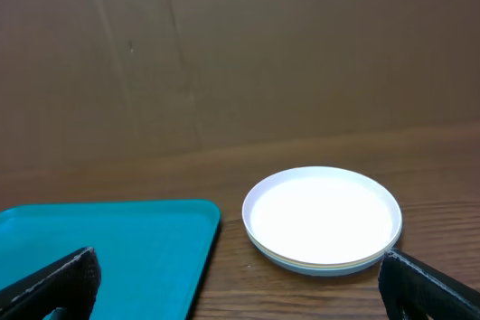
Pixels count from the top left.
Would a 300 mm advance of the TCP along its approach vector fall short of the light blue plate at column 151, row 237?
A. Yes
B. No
B
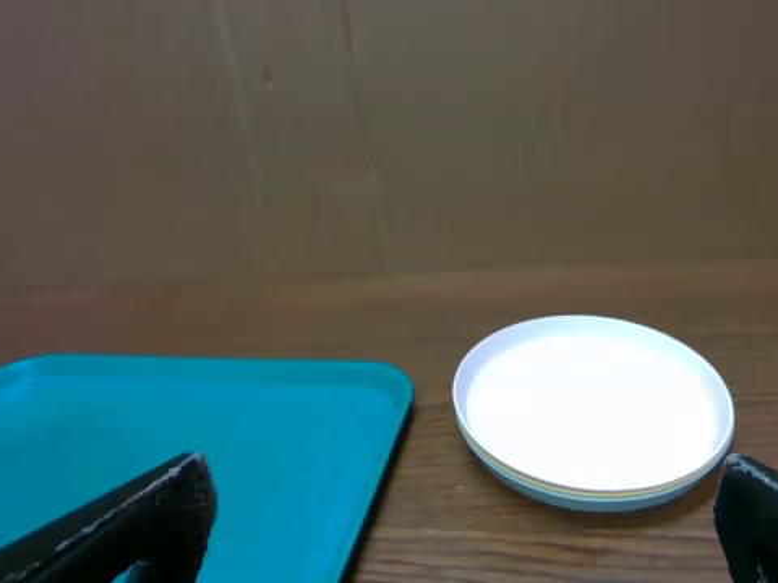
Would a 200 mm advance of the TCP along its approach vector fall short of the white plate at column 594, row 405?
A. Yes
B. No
A
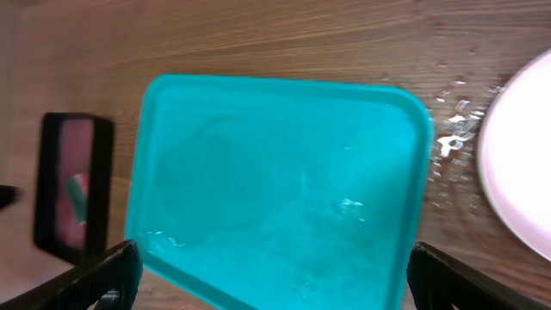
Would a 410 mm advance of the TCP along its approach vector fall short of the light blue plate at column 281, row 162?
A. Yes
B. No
B
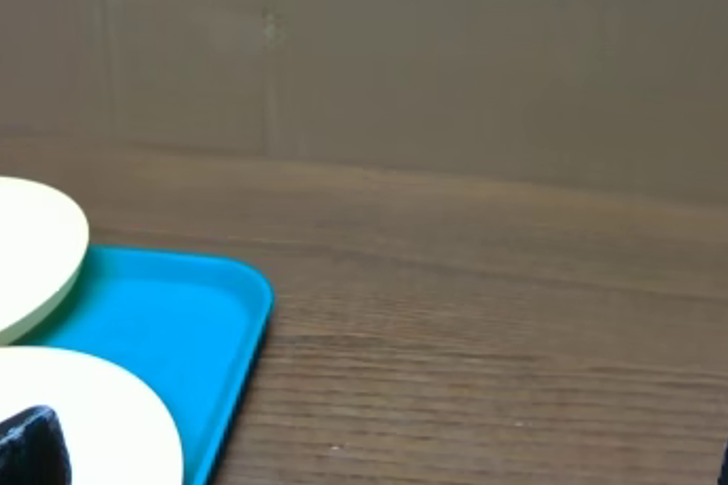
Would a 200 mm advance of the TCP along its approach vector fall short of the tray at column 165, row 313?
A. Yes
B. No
A
